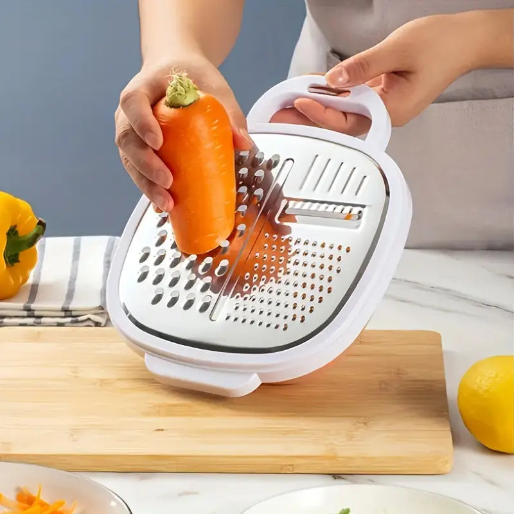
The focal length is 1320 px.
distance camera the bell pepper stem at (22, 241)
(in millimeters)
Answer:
1196 mm
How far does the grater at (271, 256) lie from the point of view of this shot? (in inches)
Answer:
37.8 in
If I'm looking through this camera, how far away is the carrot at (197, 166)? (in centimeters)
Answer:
93.3 cm
